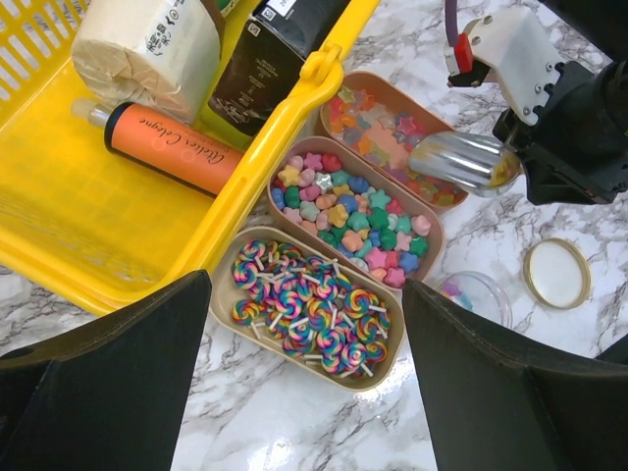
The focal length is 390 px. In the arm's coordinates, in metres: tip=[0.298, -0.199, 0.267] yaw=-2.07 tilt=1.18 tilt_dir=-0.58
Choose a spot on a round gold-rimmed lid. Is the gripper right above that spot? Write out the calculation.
Round gold-rimmed lid: pixel (556, 272)
Going straight down, the gripper lands at: (261, 331)
Gap right in the picture ≈ 0.353 m
Gap up in the picture ≈ 0.075 m
Picture right, in the arm's axes = (cos(yaw), sin(yaw)) = (cos(-2.07), sin(-2.07)) = (-0.479, -0.878)
Picture up, in the arm's axes = (-sin(yaw), cos(yaw)) = (0.878, -0.479)
Move = gap right · picture right + gap up · picture up = 0.353 · (-0.479, -0.878) + 0.075 · (0.878, -0.479) = (-0.103, -0.346) m
Goal = tip + move = (0.298, -0.199) + (-0.103, -0.346) = (0.195, -0.545) m
Distance to move = √((-0.103)² + (-0.346)²) = 0.361 m
Lined up (within 0.02 m)? 0.361 ≥ 0.02, so no
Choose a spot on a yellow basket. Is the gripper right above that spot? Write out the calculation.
Yellow basket: pixel (96, 228)
Going straight down, the gripper lands at: (261, 331)
Gap right in the picture ≈ -0.164 m
Gap up in the picture ≈ 0.095 m
Picture right, in the arm's axes = (cos(yaw), sin(yaw)) = (cos(-2.07), sin(-2.07)) = (-0.479, -0.878)
Picture up, in the arm's axes = (-sin(yaw), cos(yaw)) = (0.878, -0.479)
Move = gap right · picture right + gap up · picture up = -0.164 · (-0.479, -0.878) + 0.095 · (0.878, -0.479) = (0.162, 0.098) m
Goal = tip + move = (0.298, -0.199) + (0.162, 0.098) = (0.460, -0.101) m
Distance to move = √(0.162² + 0.098²) = 0.189 m
Lined up (within 0.02 m)? 0.189 ≥ 0.02, so no
